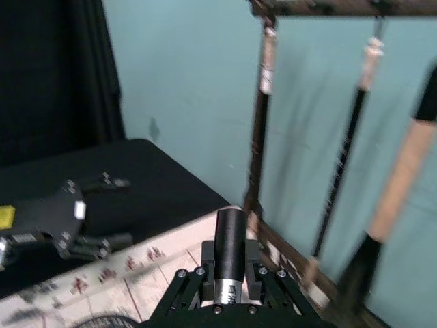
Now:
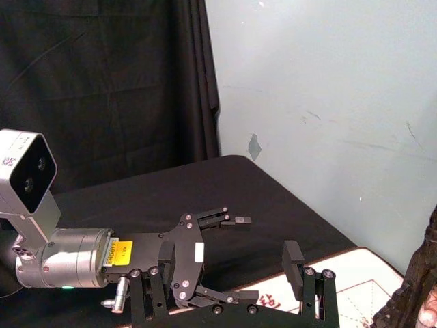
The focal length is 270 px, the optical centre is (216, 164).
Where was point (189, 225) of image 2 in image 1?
[73, 191]
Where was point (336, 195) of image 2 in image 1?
[216, 166]
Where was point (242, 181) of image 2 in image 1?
[141, 160]
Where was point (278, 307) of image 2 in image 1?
[163, 255]
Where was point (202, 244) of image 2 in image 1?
[82, 203]
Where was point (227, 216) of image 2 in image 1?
[108, 182]
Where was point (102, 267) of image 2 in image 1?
out of view
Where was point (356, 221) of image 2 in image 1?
[231, 184]
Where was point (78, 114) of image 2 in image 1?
out of view
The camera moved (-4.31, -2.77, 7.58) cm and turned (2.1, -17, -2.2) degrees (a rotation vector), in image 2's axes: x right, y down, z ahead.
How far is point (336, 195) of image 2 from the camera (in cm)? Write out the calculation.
In image 1: (216, 166)
Lens distortion: small
Corrected for the turn = (216, 166) rotated by (-2.1, 17, 2.2) degrees = (298, 178)
Shift in x = 298 - 336 = -38 px
Pixels from centre = 298 - 216 = 82 px
Depth = (focal length * move right - pixels from centre * move ahead) / shift = (270 * (-4.31) - 82 * 7.58) / (-38) = (-1163.7 - 621.56) / (-38) = -1785.26 / (-38) = 47.0 cm
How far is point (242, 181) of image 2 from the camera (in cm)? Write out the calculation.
In image 1: (141, 160)
Lens distortion: small
Corrected for the turn = (141, 160) rotated by (-2.1, 17, 2.2) degrees = (223, 169)
Shift in x = 223 - 242 = -19 px
Pixels from centre = 223 - 216 = 7 px
Depth = (focal length * move right - pixels from centre * move ahead) / shift = (270 * (-4.31) - 7 * 7.58) / (-19) = (-1163.7 - 53.06) / (-19) = -1216.76 / (-19) = 64.0 cm
